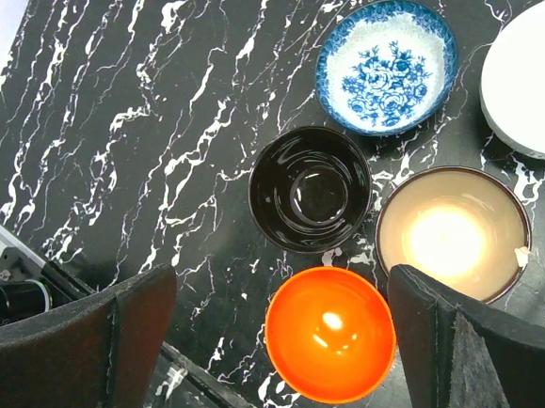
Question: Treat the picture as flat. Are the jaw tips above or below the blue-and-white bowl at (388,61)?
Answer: below

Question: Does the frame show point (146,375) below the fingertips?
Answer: yes

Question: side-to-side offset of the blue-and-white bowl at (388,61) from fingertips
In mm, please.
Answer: right by 95 millimetres

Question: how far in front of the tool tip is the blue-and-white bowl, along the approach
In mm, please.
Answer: 263 millimetres

